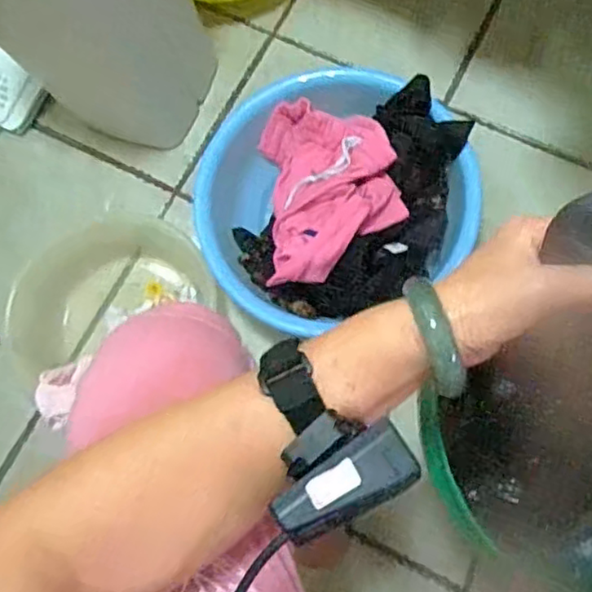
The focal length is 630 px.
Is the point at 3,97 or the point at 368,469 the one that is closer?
the point at 368,469

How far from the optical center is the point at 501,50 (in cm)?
92.4

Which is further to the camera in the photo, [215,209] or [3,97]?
[3,97]

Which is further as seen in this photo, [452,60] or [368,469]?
[452,60]

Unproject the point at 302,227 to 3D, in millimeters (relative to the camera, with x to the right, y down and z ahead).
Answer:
(11, -86, 784)

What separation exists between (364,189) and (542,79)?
37.2 cm

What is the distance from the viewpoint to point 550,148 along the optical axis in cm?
88.2

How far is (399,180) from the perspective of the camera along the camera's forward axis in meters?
0.81

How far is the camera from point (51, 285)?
910 millimetres

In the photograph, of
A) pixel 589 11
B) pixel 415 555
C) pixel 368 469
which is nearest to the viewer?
pixel 368 469

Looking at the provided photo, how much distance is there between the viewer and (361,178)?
77.8 cm

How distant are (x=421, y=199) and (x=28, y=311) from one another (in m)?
0.55

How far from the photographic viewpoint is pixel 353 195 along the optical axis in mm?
762

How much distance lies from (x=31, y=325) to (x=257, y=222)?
33.3 cm

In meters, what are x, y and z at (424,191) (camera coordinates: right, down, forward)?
(0.172, -0.139, 0.815)

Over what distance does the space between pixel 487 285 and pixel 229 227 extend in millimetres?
574

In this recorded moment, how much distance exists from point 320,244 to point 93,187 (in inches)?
14.37

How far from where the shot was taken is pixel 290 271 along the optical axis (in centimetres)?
76.9

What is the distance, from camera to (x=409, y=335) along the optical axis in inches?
12.77

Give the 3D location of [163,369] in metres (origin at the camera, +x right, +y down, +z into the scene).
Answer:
(-0.078, 0.044, 0.403)

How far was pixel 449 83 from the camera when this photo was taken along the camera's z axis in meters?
0.93

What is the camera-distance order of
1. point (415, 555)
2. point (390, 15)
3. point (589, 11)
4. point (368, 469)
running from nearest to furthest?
point (368, 469)
point (415, 555)
point (589, 11)
point (390, 15)

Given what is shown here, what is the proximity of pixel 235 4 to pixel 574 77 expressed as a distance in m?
0.53
